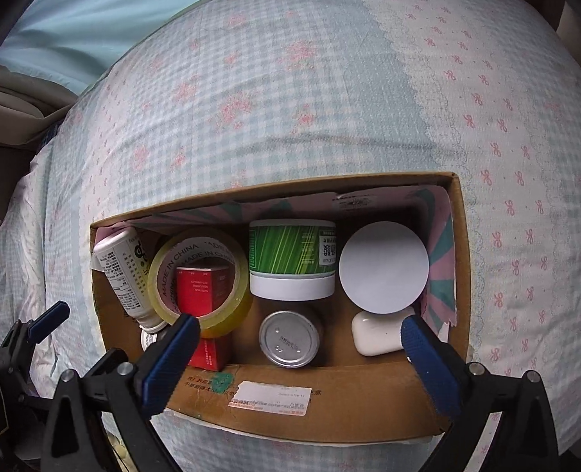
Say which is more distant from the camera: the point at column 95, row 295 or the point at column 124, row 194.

the point at column 124, row 194

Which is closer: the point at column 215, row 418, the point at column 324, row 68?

the point at column 215, row 418

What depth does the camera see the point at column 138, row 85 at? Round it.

13 inches

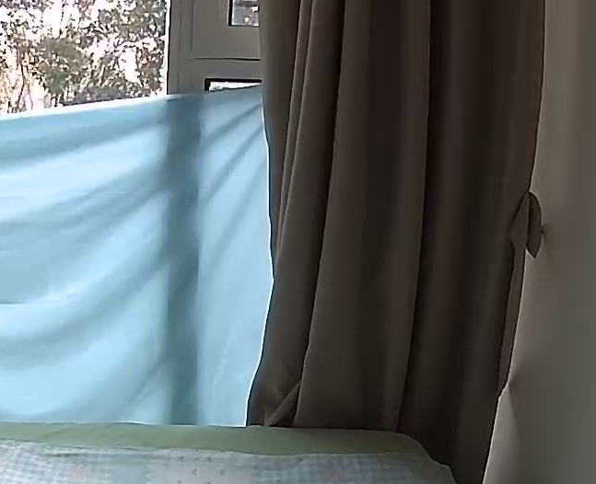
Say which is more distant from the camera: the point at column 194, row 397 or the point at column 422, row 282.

the point at column 194, row 397

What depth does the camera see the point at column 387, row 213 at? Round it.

39 inches

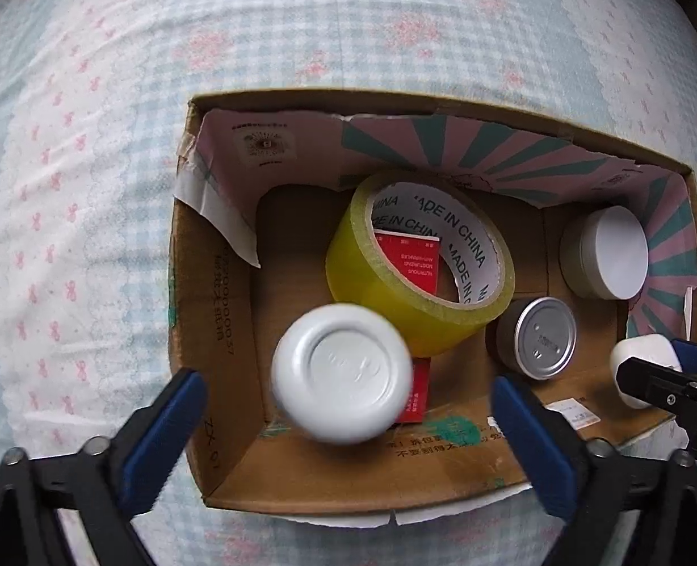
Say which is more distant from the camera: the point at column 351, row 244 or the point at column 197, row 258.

the point at column 351, row 244

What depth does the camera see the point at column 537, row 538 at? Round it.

9 inches

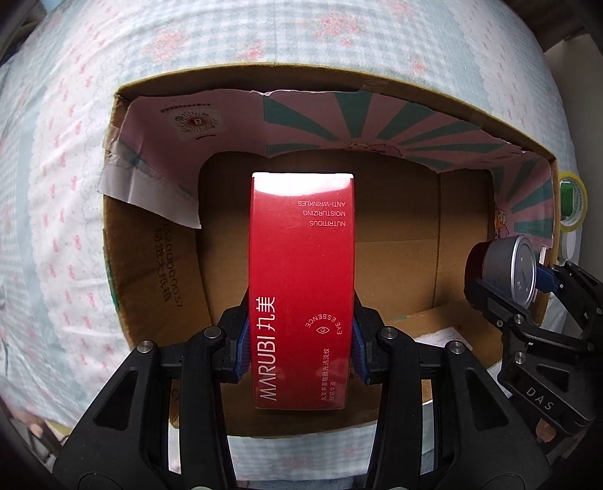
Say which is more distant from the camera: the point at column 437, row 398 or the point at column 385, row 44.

the point at column 385, row 44

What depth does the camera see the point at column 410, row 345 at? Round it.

3 inches

